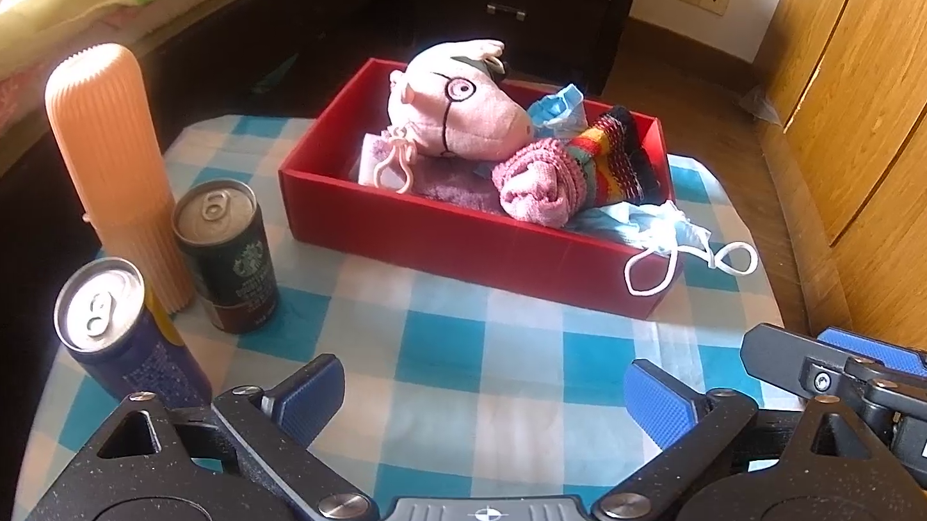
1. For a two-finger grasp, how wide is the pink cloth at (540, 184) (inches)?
The pink cloth at (540, 184) measures 2.2in across.
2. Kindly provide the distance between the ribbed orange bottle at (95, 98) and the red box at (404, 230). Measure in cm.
The distance from the ribbed orange bottle at (95, 98) to the red box at (404, 230) is 21.6cm.
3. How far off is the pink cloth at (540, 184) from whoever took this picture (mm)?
From the viewpoint of this photo, the pink cloth at (540, 184) is 288mm away.
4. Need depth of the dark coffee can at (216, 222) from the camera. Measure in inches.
Looking through the camera, the dark coffee can at (216, 222) is about 9.5in away.
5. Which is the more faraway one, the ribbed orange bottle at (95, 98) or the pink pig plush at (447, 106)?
Between the ribbed orange bottle at (95, 98) and the pink pig plush at (447, 106), the more distant from the lens is the pink pig plush.
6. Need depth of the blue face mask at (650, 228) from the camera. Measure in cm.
Measured from the camera, the blue face mask at (650, 228) is 29.0cm away.
